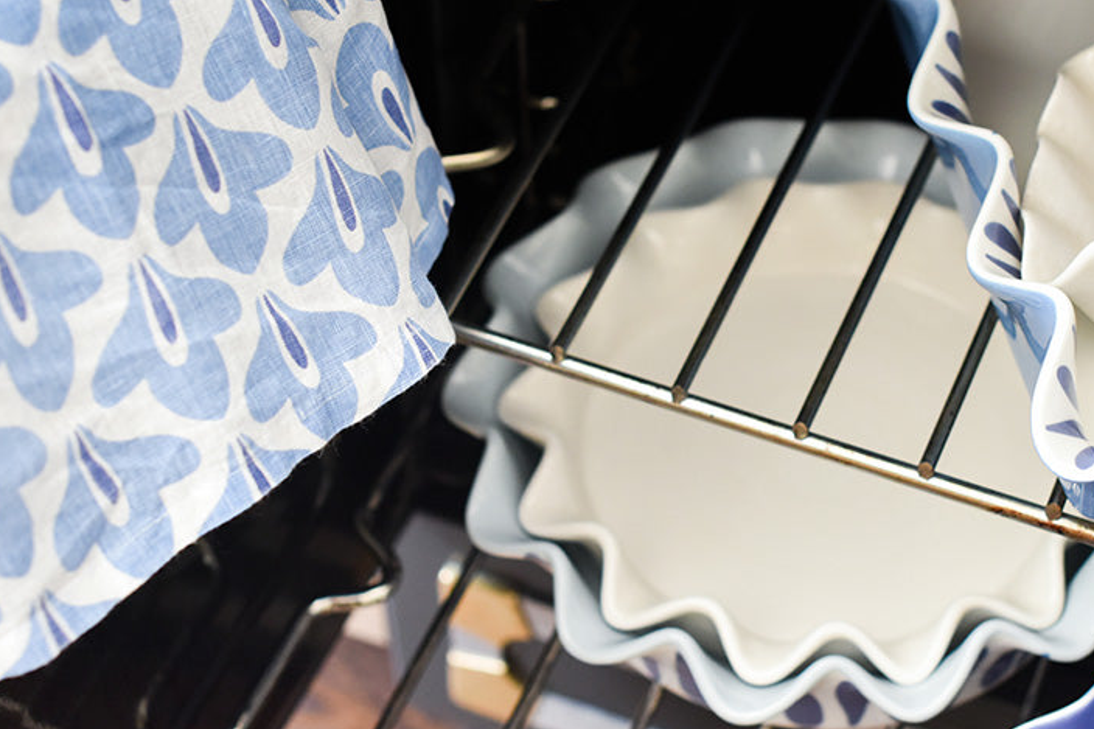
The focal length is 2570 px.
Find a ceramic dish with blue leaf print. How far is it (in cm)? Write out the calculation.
Position in the image: (581, 569)
Edge pixels: (571, 204), (878, 722)
Span in pixels = √((878 − 571)² + (722 − 204)²) = 602 px
Physical span ≈ 25.0 cm
Depth = focal length × physical span ÷ span in pixels = 2570 × 25.0 ÷ 602 = 106.7 cm
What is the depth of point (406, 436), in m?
1.195
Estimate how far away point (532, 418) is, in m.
1.113
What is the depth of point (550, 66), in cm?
120.0
